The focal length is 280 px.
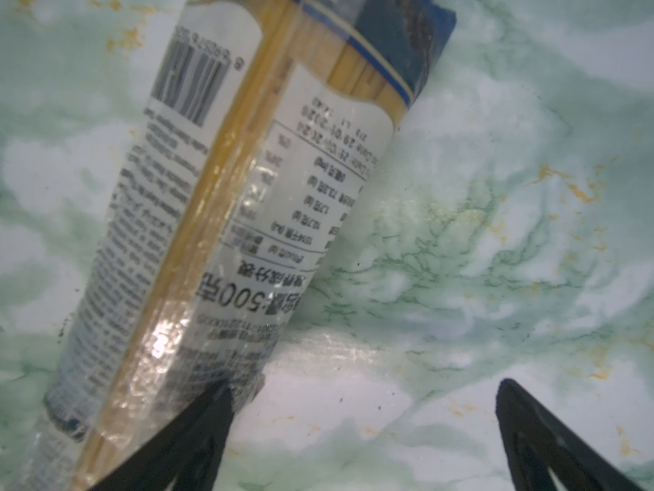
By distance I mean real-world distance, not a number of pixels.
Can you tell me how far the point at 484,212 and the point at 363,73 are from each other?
7.1 centimetres

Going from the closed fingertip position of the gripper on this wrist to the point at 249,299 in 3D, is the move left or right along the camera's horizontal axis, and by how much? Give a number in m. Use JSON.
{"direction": "left", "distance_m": 0.033}

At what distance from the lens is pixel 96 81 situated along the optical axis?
0.360 ft

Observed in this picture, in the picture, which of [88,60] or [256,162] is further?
[88,60]

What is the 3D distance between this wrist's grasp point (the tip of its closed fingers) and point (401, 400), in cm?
4.1

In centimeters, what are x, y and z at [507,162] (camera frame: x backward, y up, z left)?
(-10.0, 3.1, -7.2)

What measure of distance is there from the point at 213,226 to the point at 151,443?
0.051 m

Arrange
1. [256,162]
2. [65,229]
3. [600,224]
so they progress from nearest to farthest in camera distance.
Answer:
[256,162]
[600,224]
[65,229]

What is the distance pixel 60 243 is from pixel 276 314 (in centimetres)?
9.8

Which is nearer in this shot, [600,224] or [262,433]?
[600,224]

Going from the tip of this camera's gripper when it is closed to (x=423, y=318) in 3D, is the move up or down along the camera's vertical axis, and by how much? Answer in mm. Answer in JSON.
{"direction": "up", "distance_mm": 18}

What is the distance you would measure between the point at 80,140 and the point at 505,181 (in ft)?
0.537

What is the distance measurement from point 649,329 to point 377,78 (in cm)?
15.7

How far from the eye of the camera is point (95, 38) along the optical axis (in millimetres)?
107

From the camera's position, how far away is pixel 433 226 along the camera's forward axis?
0.354 ft

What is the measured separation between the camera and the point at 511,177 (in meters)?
0.101

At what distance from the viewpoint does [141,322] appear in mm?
88

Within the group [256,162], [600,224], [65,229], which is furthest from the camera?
[65,229]

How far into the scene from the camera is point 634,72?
90 millimetres

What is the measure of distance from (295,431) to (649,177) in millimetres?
183

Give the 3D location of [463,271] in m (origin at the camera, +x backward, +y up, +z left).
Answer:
(-0.110, -0.010, -0.058)

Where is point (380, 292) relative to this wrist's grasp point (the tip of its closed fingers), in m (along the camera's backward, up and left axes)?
(-0.020, 0.029, -0.012)

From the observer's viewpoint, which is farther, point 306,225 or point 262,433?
point 262,433

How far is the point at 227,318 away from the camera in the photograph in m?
0.086

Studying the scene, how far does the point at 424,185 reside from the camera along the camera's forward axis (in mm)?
105

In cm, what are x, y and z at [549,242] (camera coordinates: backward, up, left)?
(-10.4, 0.1, -9.3)

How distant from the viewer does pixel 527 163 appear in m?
0.100
